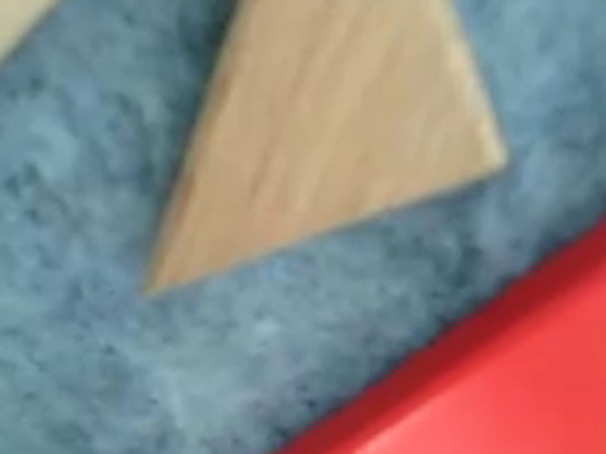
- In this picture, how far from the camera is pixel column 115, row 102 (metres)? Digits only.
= 0.086
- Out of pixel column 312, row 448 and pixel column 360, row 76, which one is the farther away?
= pixel column 312, row 448
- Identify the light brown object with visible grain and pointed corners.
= It is a wooden block that looks like a triangle, with its top cut off by the photo's edge.
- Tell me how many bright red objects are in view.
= one
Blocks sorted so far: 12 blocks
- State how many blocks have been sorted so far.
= 12 blocks
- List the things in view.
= wooden piece, red object, pale corner piece, speckled blue surface
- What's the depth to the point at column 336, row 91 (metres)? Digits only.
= 0.080
